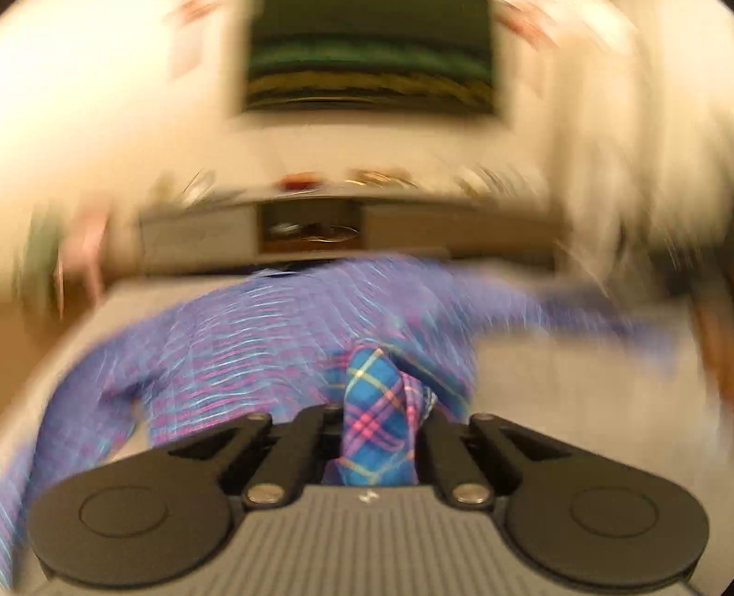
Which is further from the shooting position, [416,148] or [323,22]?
[416,148]

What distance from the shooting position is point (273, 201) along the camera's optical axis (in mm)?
1479

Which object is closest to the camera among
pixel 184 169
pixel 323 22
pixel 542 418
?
pixel 542 418

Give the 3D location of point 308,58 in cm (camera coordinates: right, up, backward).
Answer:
(-29.0, 118.1, -136.4)

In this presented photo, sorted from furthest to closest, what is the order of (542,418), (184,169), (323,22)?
(184,169) > (323,22) > (542,418)

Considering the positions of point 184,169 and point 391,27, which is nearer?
point 391,27

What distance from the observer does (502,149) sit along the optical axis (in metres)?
1.795

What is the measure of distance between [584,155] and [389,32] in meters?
1.223

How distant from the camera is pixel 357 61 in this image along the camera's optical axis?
1.401 meters

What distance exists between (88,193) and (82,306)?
730 mm

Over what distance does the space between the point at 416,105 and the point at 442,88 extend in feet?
0.562

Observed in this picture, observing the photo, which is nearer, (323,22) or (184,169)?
(323,22)

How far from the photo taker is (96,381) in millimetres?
339

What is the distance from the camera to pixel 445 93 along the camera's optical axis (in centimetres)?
152.7

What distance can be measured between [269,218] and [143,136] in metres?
0.981

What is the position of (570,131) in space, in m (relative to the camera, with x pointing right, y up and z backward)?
(1.145, 0.951, -1.518)

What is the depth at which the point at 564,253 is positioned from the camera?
175.4 cm

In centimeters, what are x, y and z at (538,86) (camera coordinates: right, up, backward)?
(104.2, 130.4, -160.7)

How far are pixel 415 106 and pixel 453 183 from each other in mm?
486

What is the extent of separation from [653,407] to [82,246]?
2.509 m

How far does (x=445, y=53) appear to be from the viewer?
141.4cm

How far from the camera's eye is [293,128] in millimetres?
1636

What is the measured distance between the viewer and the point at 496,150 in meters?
1.795
